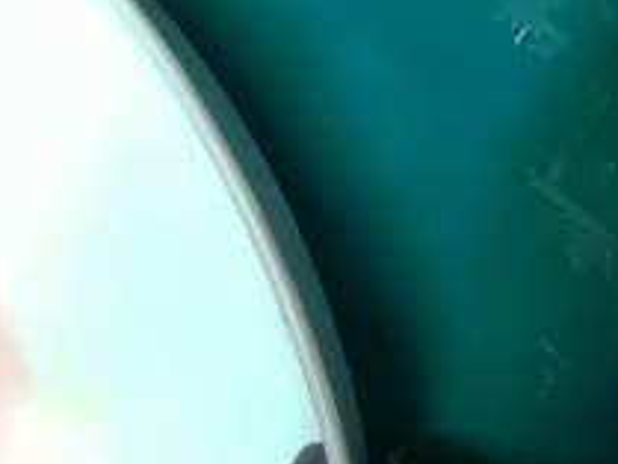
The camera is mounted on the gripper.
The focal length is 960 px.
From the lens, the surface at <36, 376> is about 120 mm away.
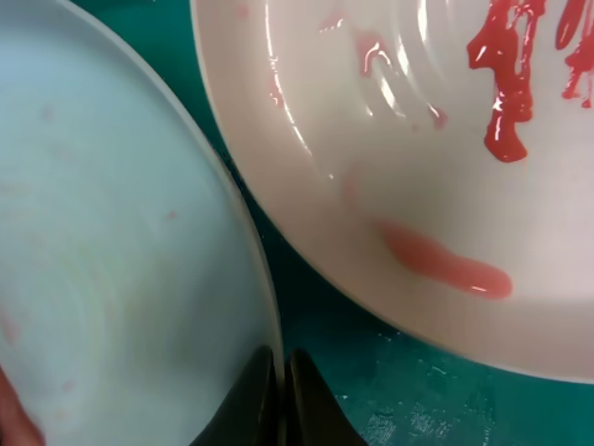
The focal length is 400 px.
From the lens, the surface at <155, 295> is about 113 mm away.
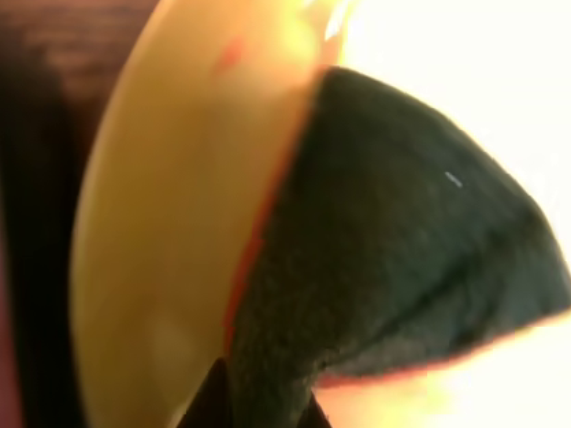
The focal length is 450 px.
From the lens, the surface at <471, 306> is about 105 mm away.
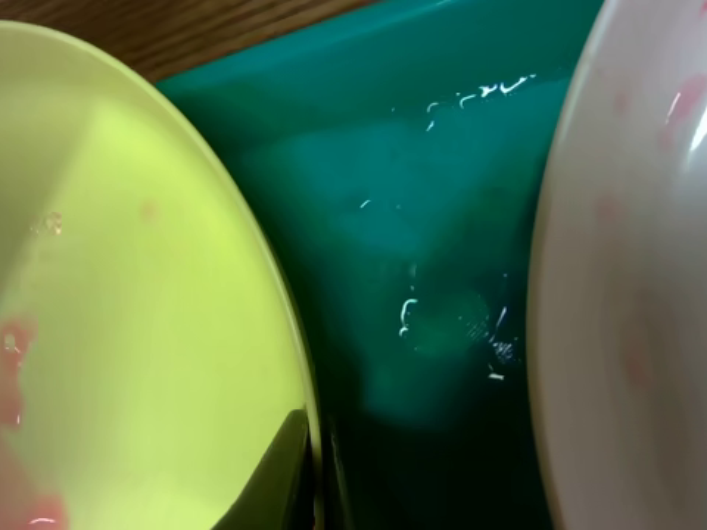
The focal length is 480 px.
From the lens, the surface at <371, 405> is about 100 mm away.
